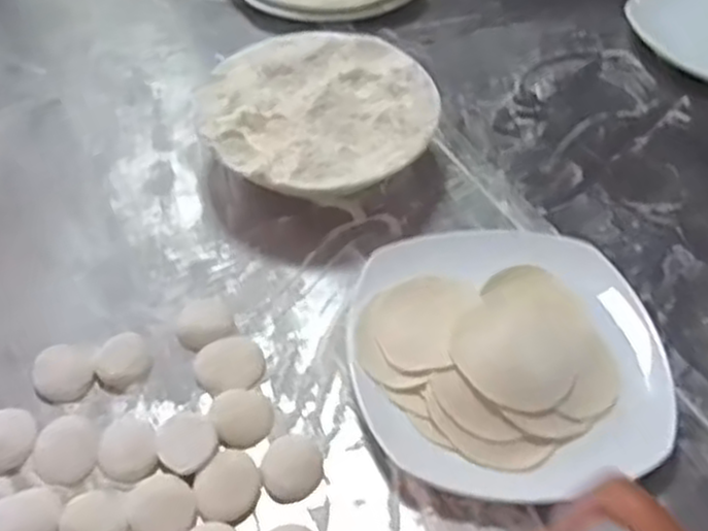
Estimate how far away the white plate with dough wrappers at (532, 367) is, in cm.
47.3
